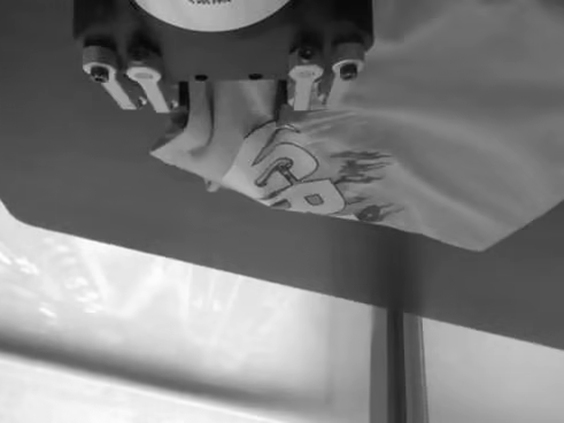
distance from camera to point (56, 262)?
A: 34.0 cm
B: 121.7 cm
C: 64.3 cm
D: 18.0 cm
C

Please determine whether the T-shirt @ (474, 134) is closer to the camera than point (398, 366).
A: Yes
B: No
A

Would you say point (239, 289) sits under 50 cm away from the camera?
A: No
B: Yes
A

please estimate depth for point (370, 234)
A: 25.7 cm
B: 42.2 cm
B

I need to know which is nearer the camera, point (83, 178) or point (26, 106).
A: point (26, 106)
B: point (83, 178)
A

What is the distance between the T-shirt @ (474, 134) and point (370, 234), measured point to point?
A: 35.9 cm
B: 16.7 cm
B

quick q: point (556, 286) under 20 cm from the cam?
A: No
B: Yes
A

